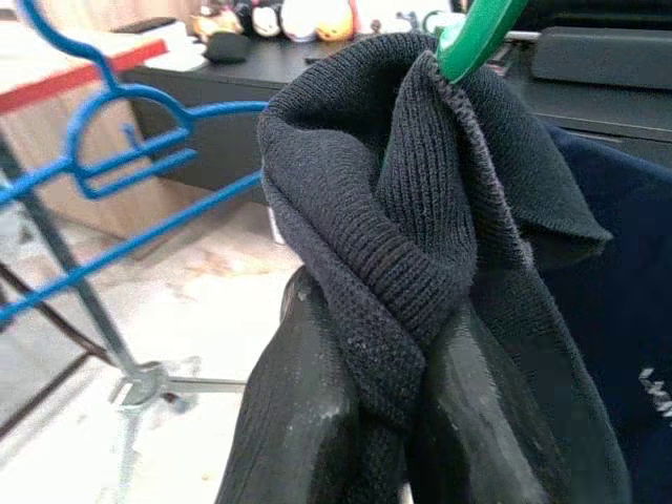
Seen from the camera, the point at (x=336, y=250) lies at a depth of 67mm.
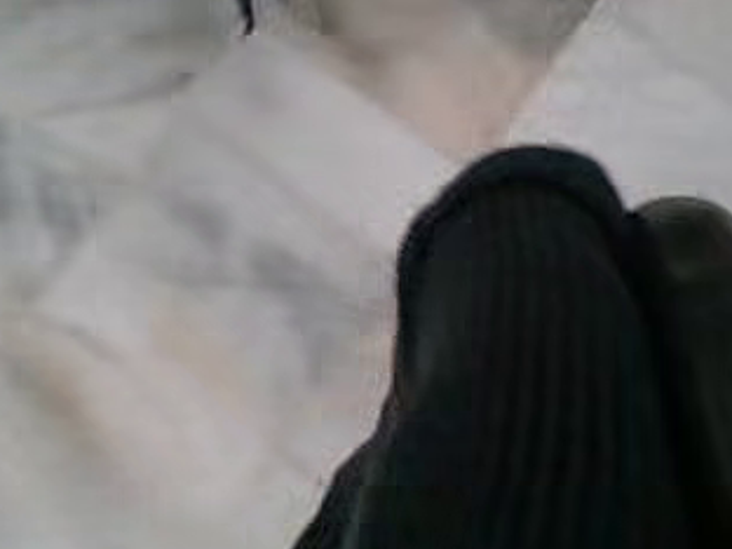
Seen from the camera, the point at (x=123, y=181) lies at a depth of 929mm.
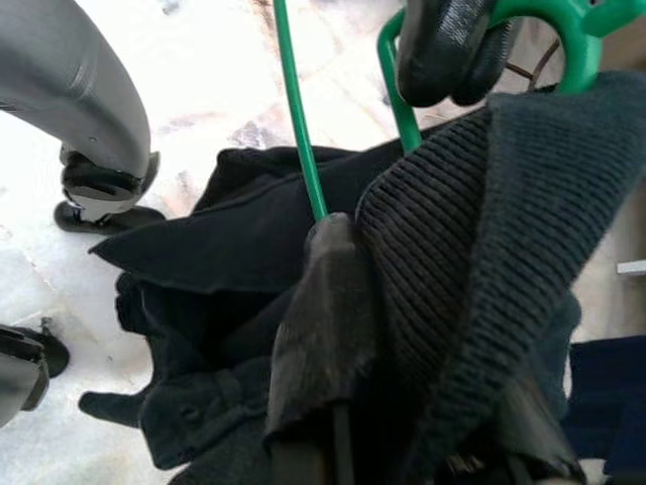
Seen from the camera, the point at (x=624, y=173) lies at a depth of 63mm.
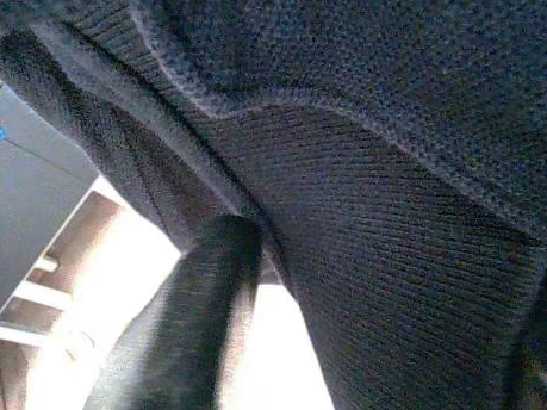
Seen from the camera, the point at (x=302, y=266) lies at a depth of 97mm.
